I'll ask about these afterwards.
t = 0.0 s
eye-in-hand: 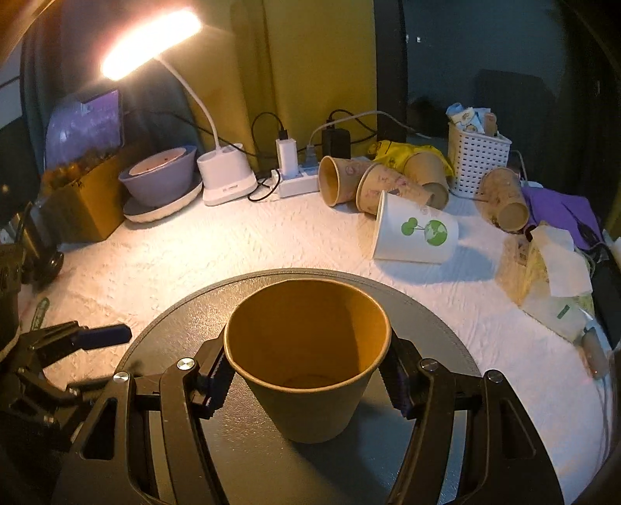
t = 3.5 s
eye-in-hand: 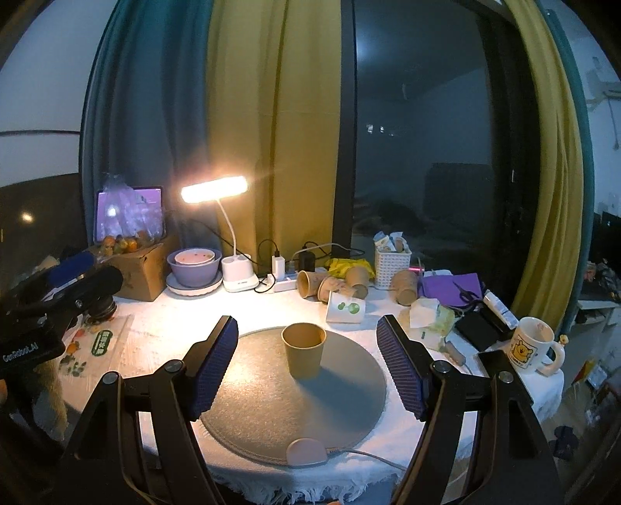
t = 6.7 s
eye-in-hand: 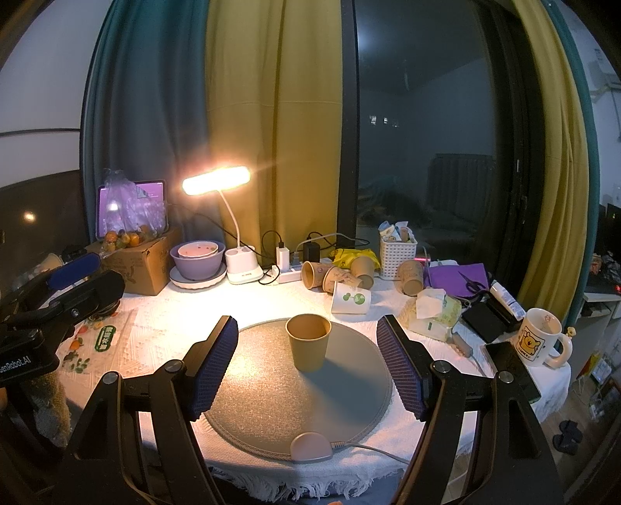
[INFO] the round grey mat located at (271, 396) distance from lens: 31 centimetres
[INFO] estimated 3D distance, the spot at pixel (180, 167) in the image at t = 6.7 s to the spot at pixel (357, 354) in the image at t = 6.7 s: 71 centimetres
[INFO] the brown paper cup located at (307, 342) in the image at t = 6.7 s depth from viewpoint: 33 centimetres
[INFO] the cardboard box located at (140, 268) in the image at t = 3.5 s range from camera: 50 centimetres
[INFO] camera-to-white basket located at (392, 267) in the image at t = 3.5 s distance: 66 centimetres
